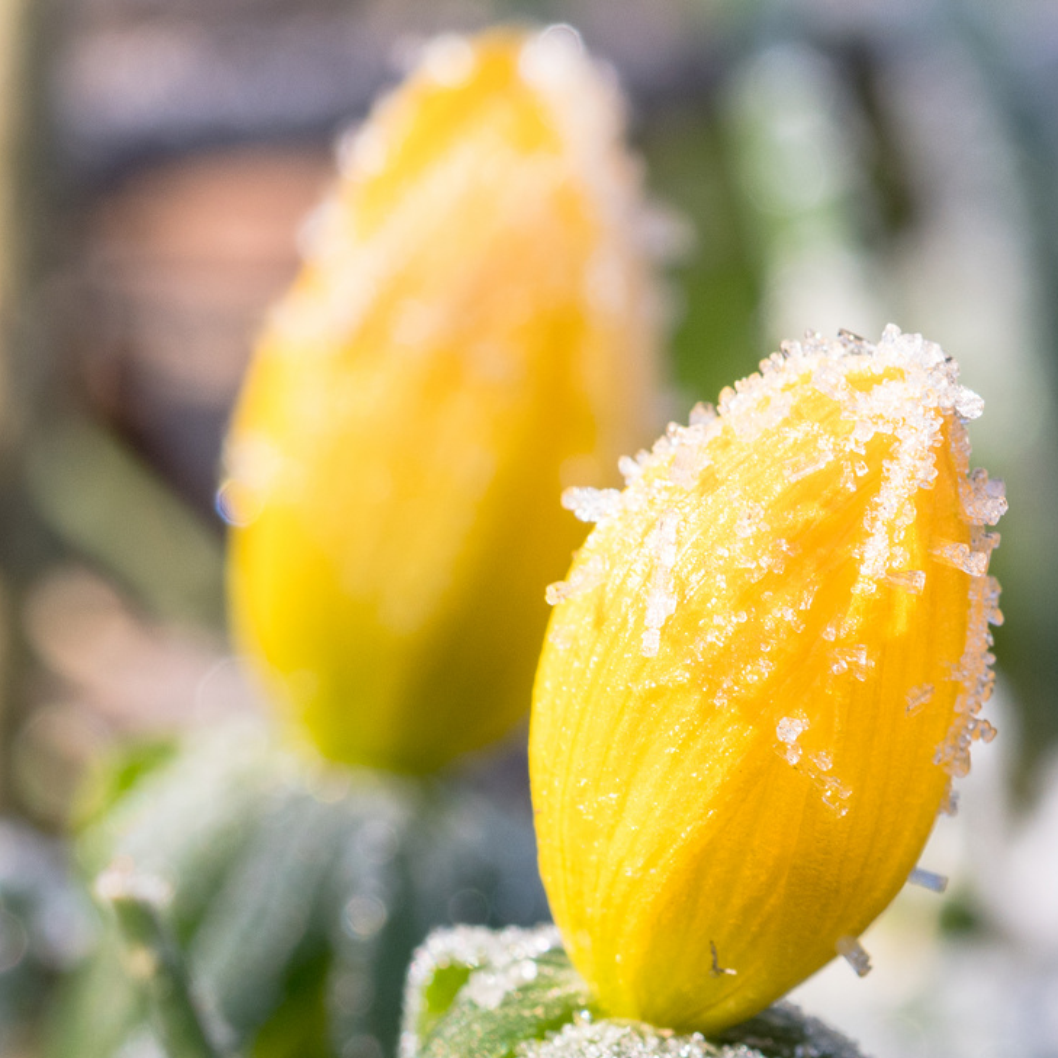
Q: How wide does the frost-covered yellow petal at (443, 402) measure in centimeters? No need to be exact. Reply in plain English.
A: Width-wise, the frost-covered yellow petal at (443, 402) comes in at 1 centimeter.
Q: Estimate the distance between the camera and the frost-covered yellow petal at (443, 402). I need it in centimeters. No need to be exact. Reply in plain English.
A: The depth at the frost-covered yellow petal at (443, 402) is 8 centimeters.
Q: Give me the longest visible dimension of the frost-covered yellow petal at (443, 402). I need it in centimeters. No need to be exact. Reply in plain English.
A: From one end to the other, the frost-covered yellow petal at (443, 402) is roughly 2 centimeters.
